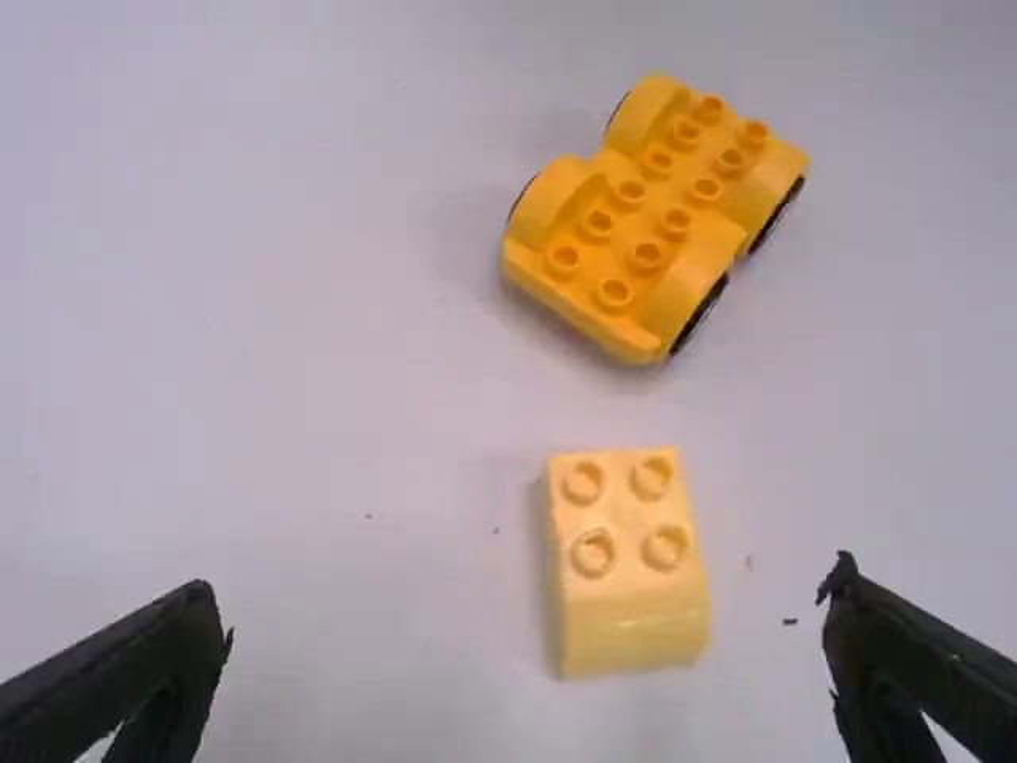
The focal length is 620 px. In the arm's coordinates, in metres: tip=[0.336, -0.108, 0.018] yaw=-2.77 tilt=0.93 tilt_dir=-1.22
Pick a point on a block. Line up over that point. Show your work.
Block: at (630, 600)
Going straight down, the gripper lands at: (521, 645)
Gap right in the picture ~ 0.023 m
Gap up in the picture ~ 0.007 m
Picture right, in the arm's axes = (cos(yaw), sin(yaw)) = (cos(-2.77), sin(-2.77)) = (-0.932, -0.363)
Picture up, in the arm's axes = (-sin(yaw), cos(yaw)) = (0.363, -0.932)
Move = gap right * picture right + gap up * picture up = 0.023 * (-0.932, -0.363) + 0.007 * (0.363, -0.932) = (-0.019, -0.015) m
Goal = tip + move = (0.336, -0.108) + (-0.019, -0.015) = (0.317, -0.123) m
Length of the move = sqrt((-0.019)**2 + (-0.015)**2) = 0.024 m
Lined up before the move (within 0.02 m)? 0.024 >= 0.02, so no
